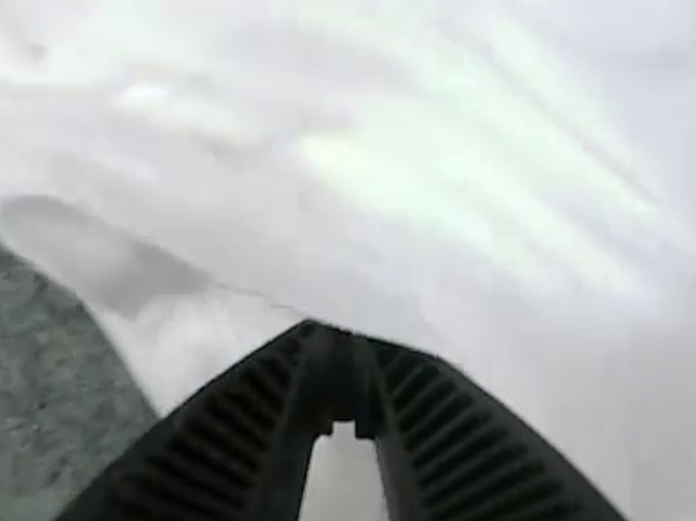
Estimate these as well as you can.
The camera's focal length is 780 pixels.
What's the depth to the point at (x=35, y=495)? Reply in plain English. -> The z-distance from the camera to the point at (x=35, y=495) is 0.180 m.
For this image, is the camera closer to the point at (x=518, y=509) or not, when compared with the point at (x=257, y=9)? Write 1 for yes and 0 for no. -> 1
Tell me how far into the scene the point at (x=546, y=89) sits, measured from the camera. Reply in plain English. -> The camera sees the point at (x=546, y=89) at a depth of 0.134 m.
Work out how far the point at (x=487, y=32) is from the point at (x=546, y=89). Reply in plain English. -> The real-world distance between the point at (x=487, y=32) and the point at (x=546, y=89) is approximately 0.014 m.
Could you estimate how far the point at (x=487, y=32) is from the camera? Reply in plain English. -> The point at (x=487, y=32) appears at a camera distance of 0.133 m.
What's the 3D distance the point at (x=257, y=9) to the point at (x=35, y=495)? Reply in plain English. -> The Euclidean distance from the point at (x=257, y=9) to the point at (x=35, y=495) measures 0.118 m.
